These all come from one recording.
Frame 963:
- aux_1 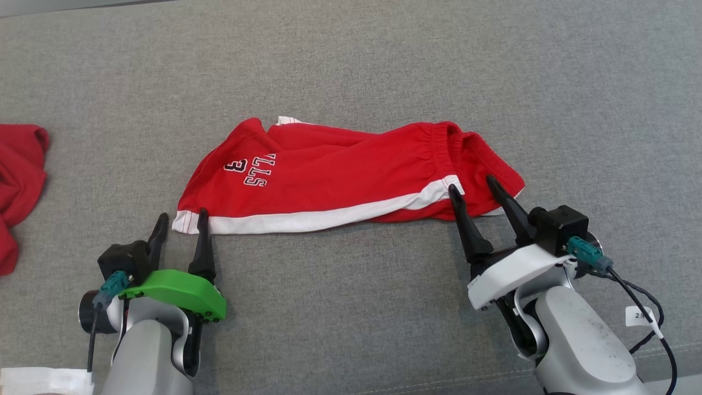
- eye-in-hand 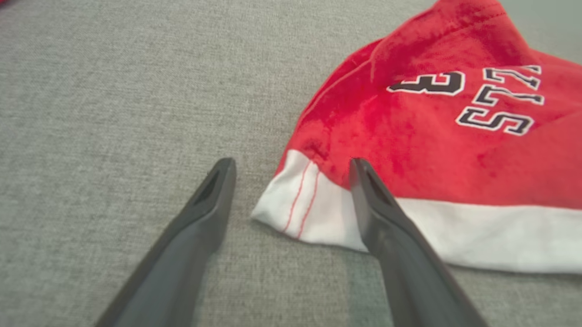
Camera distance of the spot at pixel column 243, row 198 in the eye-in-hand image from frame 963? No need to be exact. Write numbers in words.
ten centimetres
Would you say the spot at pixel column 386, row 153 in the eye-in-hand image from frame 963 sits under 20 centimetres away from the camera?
yes
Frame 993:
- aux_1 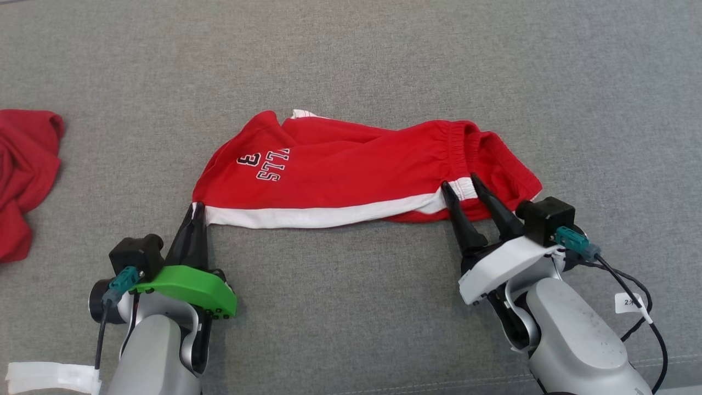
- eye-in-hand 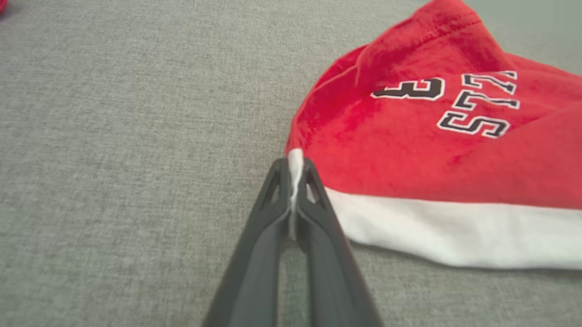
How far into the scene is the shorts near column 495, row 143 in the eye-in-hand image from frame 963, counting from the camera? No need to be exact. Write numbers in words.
eleven centimetres
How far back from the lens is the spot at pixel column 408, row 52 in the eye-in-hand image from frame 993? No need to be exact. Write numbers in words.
fourteen centimetres
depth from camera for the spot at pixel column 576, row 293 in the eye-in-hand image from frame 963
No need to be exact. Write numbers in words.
ten centimetres
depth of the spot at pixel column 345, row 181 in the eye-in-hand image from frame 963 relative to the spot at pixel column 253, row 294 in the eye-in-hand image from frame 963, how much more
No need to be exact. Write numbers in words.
two centimetres
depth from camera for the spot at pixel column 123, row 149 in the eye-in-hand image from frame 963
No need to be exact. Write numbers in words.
ten centimetres
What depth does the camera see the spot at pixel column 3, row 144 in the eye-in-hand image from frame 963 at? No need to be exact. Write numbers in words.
ten centimetres
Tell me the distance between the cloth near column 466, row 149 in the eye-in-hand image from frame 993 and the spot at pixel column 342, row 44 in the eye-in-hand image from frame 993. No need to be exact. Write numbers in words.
eleven centimetres
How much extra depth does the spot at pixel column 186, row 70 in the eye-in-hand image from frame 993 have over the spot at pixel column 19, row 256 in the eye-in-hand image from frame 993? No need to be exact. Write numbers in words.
six centimetres
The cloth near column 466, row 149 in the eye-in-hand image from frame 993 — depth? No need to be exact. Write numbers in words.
twelve centimetres
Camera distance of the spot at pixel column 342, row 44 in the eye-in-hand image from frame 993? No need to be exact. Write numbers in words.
nineteen centimetres
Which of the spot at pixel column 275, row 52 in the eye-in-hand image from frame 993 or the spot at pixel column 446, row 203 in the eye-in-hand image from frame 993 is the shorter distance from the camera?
the spot at pixel column 446, row 203 in the eye-in-hand image from frame 993
